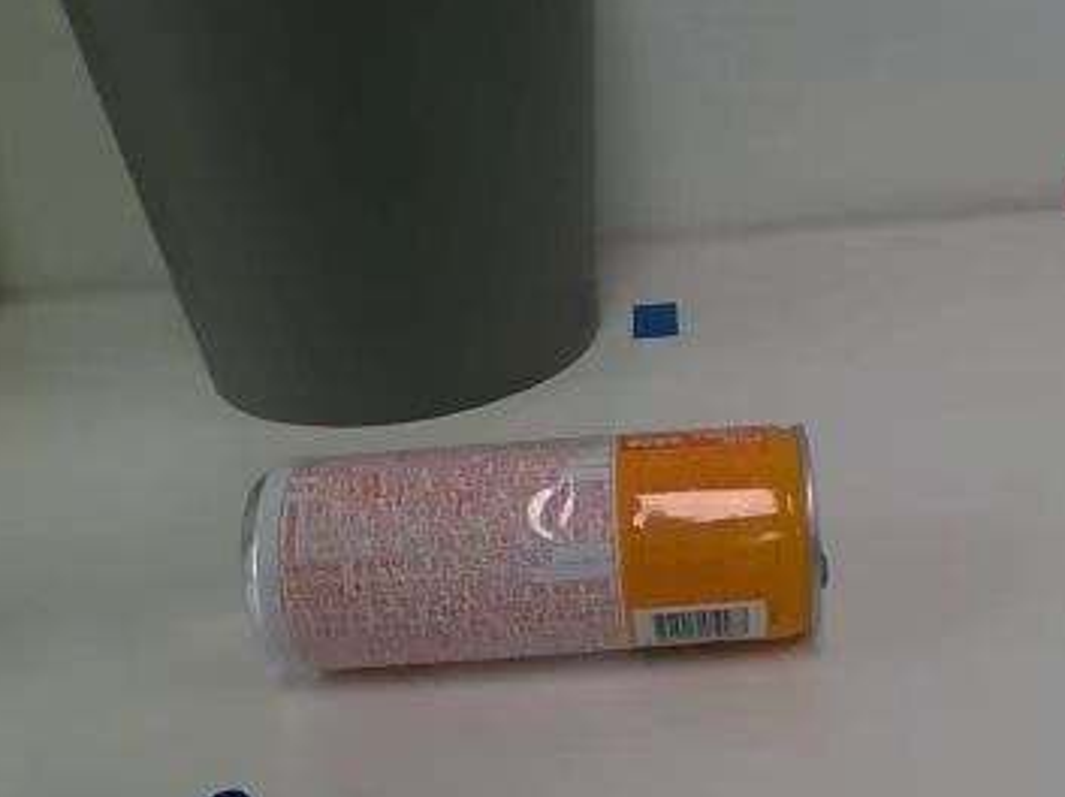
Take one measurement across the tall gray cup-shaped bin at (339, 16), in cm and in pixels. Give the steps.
Real size ≈ 16.8 cm
Edge pixels: (78, 42), (594, 39)
Apparent size = √((594 − 78)² + (42 − 39)²) = 516 px
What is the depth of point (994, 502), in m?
0.35
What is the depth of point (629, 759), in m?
0.27
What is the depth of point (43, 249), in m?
0.56
